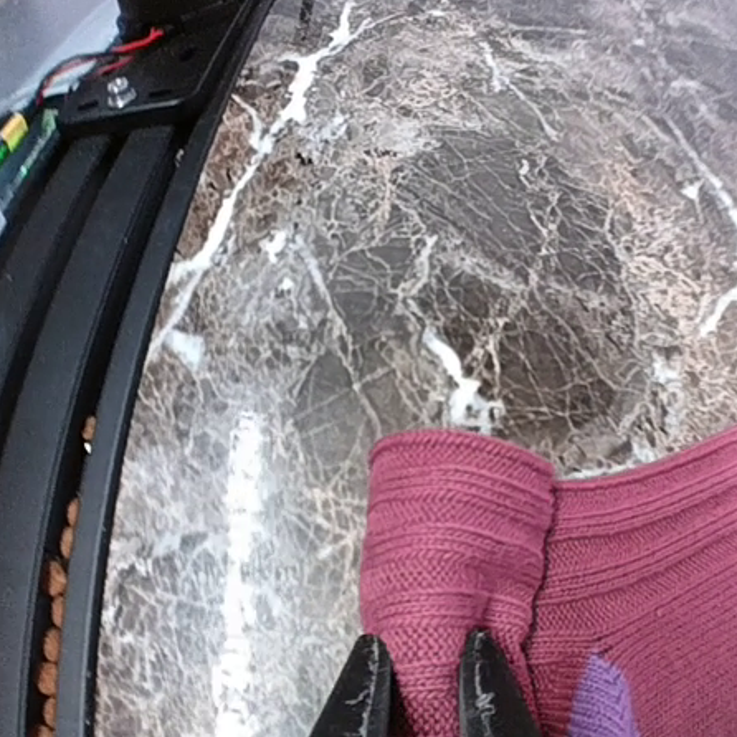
The left-right offset of the salmon-pink sock with respect to the end effector is 55 mm to the right.
The fingertips would draw level with the salmon-pink sock after a forward move of 13 mm.
